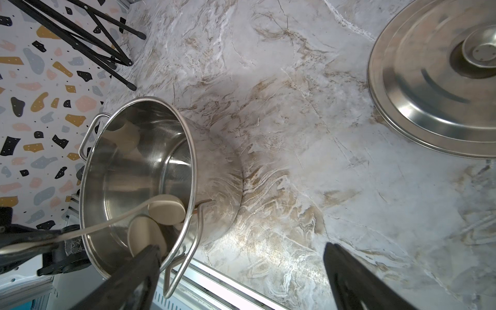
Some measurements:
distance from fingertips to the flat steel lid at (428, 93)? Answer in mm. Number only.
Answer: 347
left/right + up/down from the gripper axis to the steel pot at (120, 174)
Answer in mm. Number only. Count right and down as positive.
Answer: (-275, 120)
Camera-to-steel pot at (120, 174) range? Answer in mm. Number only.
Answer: 382
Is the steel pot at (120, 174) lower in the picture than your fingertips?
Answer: no
